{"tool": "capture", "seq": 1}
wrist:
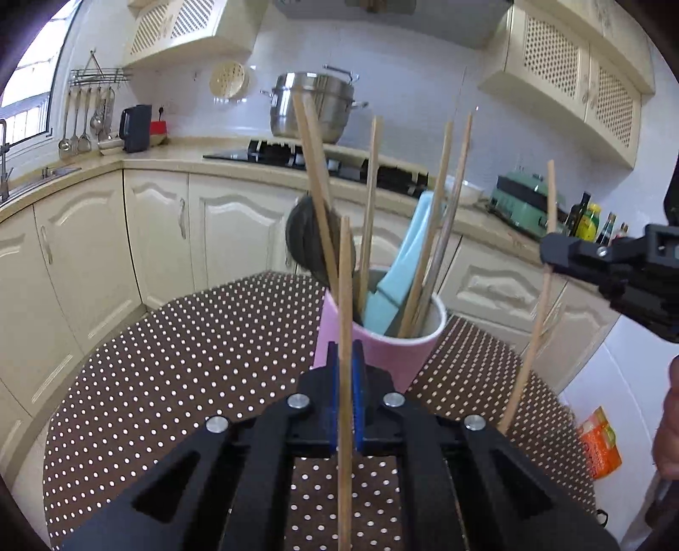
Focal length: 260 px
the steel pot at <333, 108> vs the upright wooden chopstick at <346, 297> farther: steel pot
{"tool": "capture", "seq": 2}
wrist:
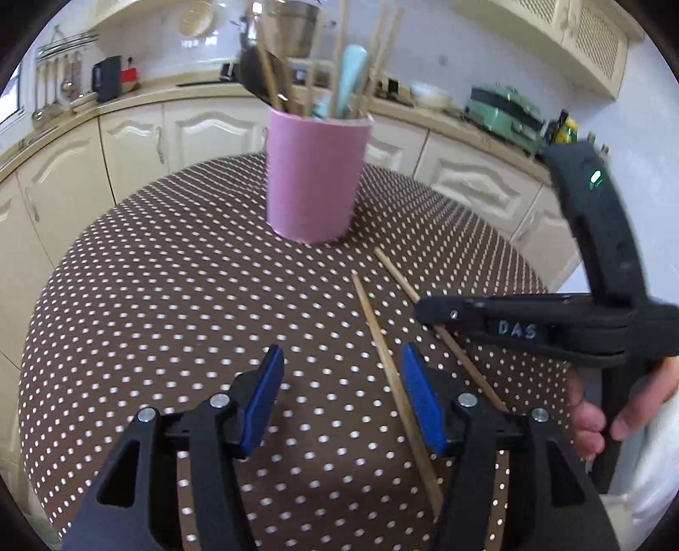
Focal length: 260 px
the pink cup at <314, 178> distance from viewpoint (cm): 17.9
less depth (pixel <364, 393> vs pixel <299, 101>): pixel <364, 393>
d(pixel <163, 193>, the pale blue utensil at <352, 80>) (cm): 24.1
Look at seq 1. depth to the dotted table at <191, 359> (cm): 20.9
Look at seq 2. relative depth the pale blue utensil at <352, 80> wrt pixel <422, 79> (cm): -67.4
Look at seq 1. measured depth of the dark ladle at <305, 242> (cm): 14.1
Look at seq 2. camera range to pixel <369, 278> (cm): 20.9
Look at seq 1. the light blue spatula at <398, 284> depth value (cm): 18.7
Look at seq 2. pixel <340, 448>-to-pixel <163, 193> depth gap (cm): 12.6
